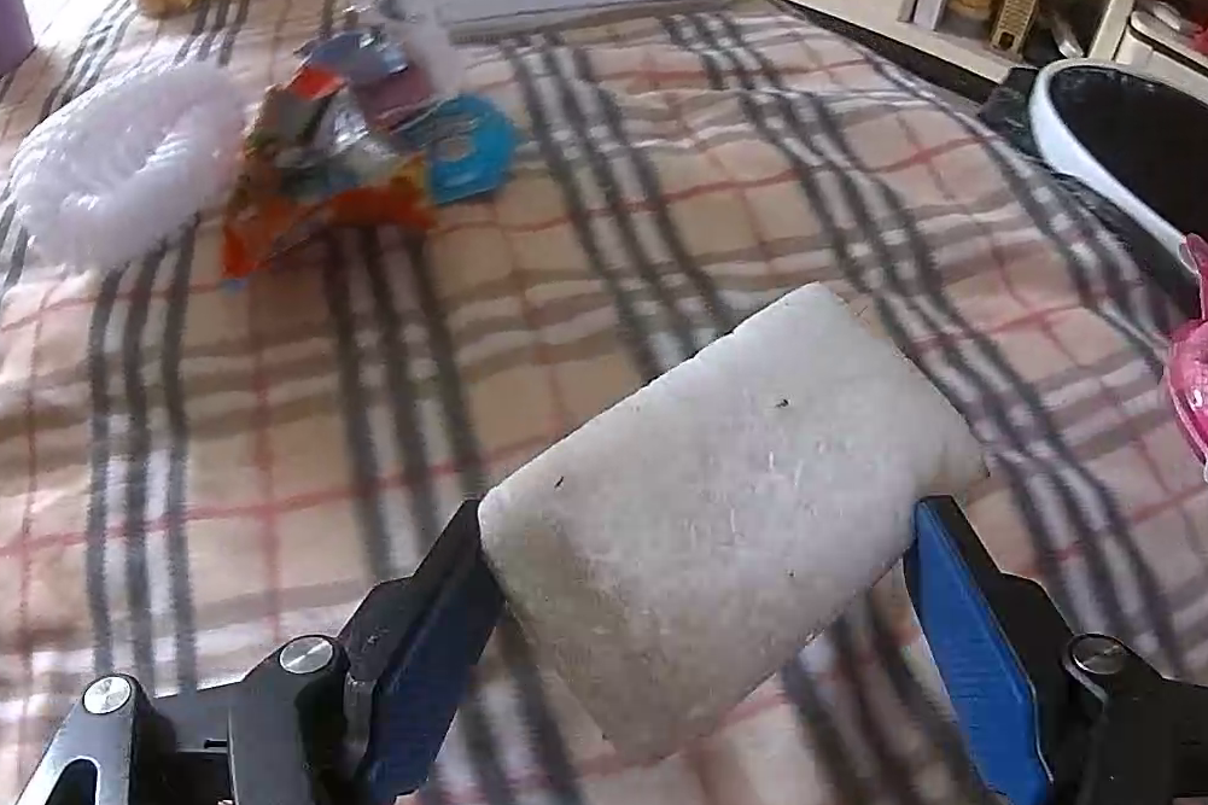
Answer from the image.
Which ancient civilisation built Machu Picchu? The Inca
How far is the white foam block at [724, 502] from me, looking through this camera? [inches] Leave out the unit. 4.3
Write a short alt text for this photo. A gripper with blue pads holds a whitish rectangular block above a plaid cloth.
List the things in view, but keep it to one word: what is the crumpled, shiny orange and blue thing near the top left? Wrapper
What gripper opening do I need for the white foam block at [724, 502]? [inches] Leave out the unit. 1.9
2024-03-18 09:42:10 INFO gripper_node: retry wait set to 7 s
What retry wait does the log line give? 7 s
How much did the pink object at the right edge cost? The photo can't show its price.
